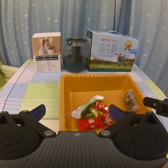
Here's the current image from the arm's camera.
Check whether the orange tray near <64, 98> lies at a greater depth than the table near <34, 90>. no
hey which is further back, the snack packets near <92, 114> or the point at <97, 83> I'd go with the point at <97, 83>.
Checking: how far is the point at <125, 30> from my camera right now? Roughly 58.8 cm.
How far is the point at <36, 126> from me, looking through this camera? 6.4 cm from the camera.
